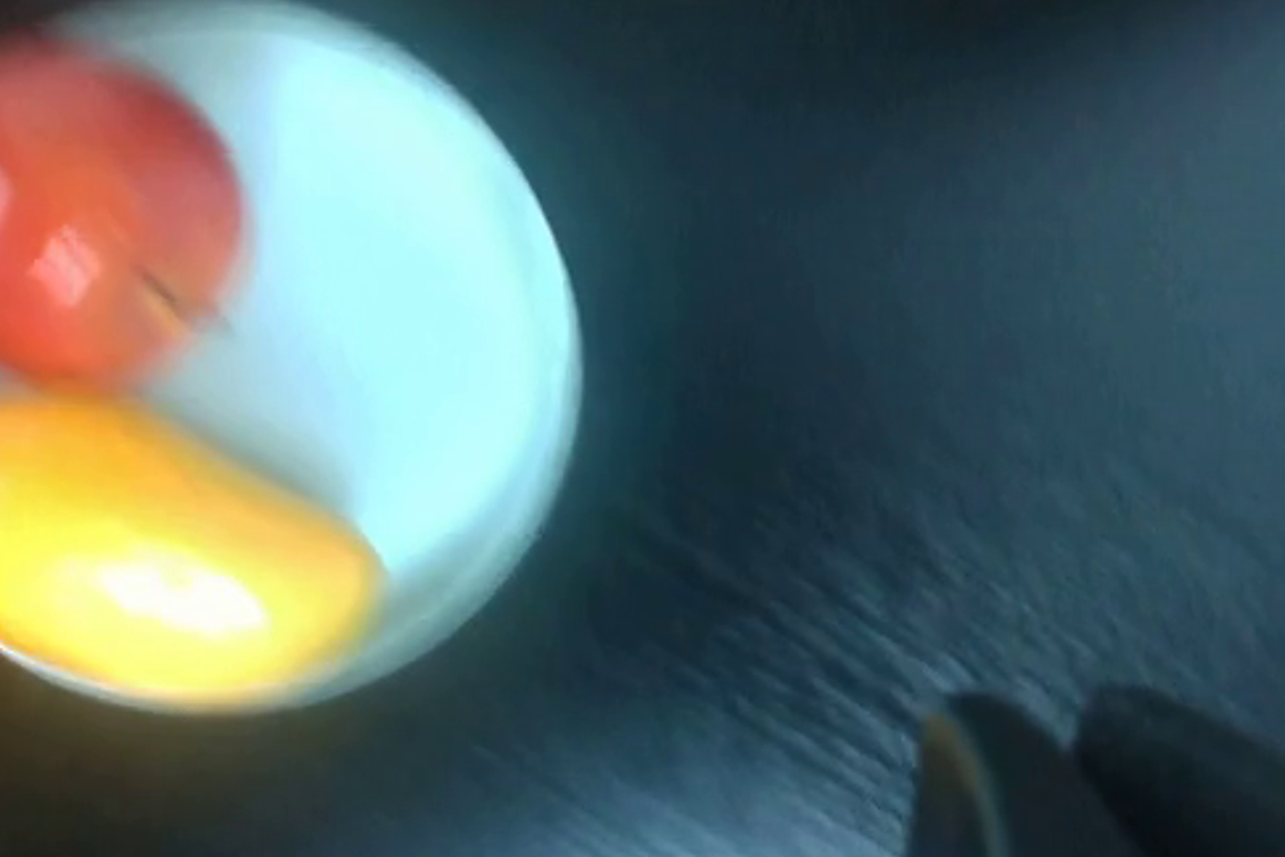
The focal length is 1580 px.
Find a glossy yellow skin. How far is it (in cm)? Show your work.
Pixel: (67, 525)
Edges: (58, 665), (165, 423)
Size in pixels = √((165 - 58)² + (665 - 423)²) = 265 px
Actual size ≈ 6.0 cm
Distance = focal length × actual size / size in pixels = 1580 × 6.0 / 265 = 35.8 cm
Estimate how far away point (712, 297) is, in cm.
40.5
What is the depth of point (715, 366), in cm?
40.3
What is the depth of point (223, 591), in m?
0.345
